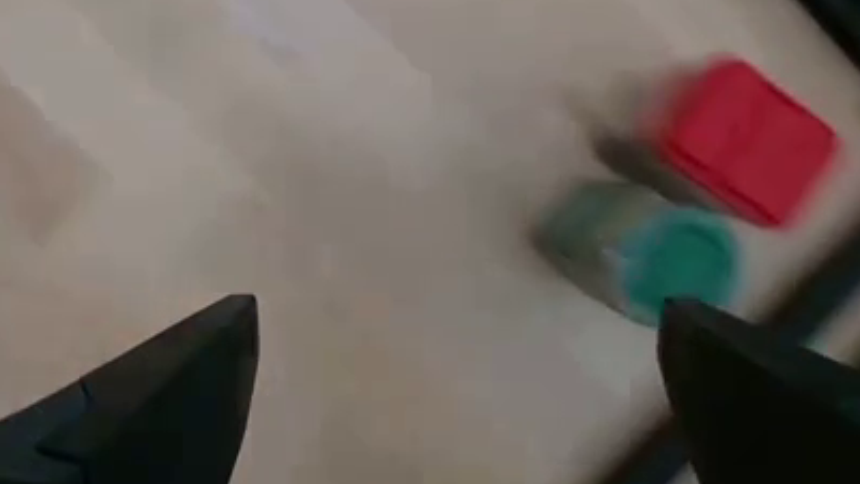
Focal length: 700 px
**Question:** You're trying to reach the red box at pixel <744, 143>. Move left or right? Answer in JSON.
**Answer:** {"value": "right"}

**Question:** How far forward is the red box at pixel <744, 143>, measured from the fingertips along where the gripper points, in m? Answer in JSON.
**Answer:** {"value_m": 0.161}

